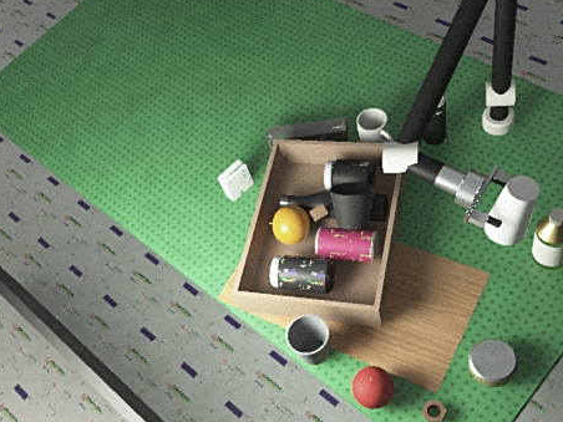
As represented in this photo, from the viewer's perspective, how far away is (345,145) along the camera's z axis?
1555mm

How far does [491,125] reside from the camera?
155.5 centimetres

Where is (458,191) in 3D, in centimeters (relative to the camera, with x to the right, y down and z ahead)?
(28.5, -3.2, 112.7)

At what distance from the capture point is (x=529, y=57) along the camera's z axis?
2.63 meters

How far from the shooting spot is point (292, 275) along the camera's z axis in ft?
4.62

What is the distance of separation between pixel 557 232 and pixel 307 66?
2.656 feet

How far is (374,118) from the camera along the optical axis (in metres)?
1.62

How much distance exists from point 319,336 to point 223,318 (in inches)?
38.12

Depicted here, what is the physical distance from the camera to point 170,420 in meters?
2.14

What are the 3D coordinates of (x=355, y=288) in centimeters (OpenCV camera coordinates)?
(15.3, 15.9, 143.5)

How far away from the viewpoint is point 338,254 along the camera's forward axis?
143.9cm

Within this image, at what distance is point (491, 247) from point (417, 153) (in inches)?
14.49

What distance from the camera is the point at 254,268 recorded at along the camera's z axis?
4.933 ft

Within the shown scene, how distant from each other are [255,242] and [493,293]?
1.637ft

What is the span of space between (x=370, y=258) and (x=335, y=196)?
0.15 m

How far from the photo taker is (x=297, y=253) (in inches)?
59.53

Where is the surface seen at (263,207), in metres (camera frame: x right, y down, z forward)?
(-0.040, -0.008, 1.533)

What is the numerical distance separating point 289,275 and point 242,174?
304 millimetres
